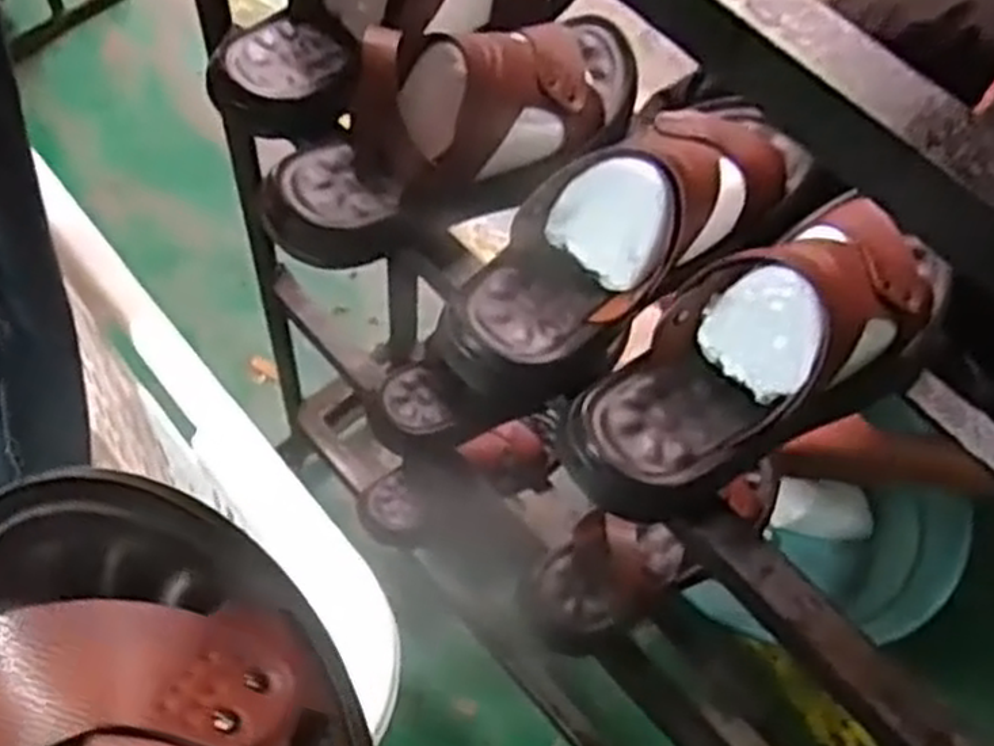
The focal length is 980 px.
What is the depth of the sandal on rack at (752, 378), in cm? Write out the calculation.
Endpoints: (570, 468), (933, 252)
Physical size ≈ 24.0 cm
Apparent size = √((933 - 570)² + (468 - 252)²) = 422 px
Distance from the camera = focal length × physical size / apparent size = 980 × 24.0 / 422 = 55.7 cm
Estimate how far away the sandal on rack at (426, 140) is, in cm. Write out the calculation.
Endpoints: (259, 195), (632, 48)
Physical size ≈ 25.6 cm
Apparent size = √((632 - 259)² + (195 - 48)²) = 401 px
Distance from the camera = focal length × physical size / apparent size = 980 × 25.6 / 401 = 62.6 cm
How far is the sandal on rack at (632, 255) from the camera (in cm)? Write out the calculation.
Endpoints: (452, 373), (764, 119)
Physical size ≈ 24.2 cm
Apparent size = √((764 - 452)² + (373 - 119)²) = 402 px
Distance from the camera = focal length × physical size / apparent size = 980 × 24.2 / 402 = 59.0 cm
